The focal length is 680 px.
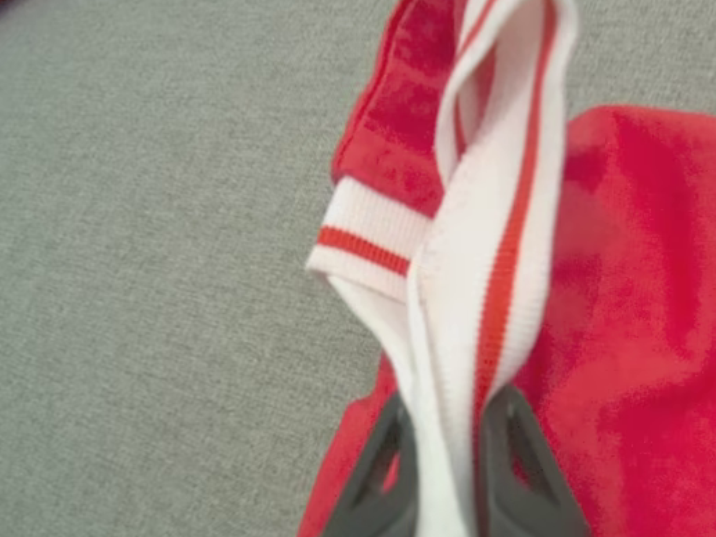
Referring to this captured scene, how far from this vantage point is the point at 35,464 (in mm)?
213

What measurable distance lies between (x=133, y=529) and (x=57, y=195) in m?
0.145

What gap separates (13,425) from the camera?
0.742ft

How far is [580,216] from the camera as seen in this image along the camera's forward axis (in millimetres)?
142

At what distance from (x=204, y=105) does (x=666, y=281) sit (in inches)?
7.28

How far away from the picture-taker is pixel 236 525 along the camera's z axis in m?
0.169

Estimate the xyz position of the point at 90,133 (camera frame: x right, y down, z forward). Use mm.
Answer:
(-104, -52, 287)

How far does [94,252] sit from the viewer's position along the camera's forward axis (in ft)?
0.811

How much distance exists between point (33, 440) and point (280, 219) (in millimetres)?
105

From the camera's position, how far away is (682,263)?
0.126 metres

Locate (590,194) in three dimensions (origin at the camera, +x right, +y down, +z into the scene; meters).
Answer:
(0.049, -0.016, 0.142)

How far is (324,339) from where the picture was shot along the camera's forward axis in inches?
7.12

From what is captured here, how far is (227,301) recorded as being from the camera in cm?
20.4

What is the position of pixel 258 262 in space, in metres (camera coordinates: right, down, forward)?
(-0.029, -0.001, 0.205)

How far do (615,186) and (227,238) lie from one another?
12.1 cm

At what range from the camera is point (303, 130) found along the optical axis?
224mm

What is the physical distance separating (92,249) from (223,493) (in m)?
0.113
